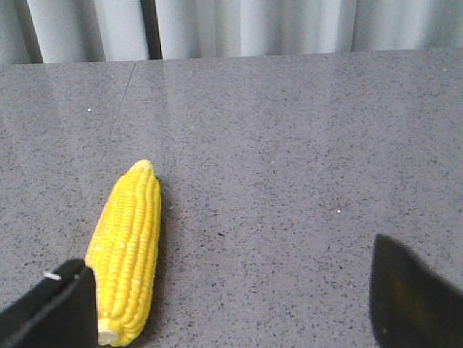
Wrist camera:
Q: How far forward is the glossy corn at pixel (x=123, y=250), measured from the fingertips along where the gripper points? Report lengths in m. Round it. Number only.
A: 0.19
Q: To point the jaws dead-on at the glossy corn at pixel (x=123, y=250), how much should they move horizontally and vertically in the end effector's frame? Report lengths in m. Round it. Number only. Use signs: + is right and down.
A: (-0.08, 0.10)
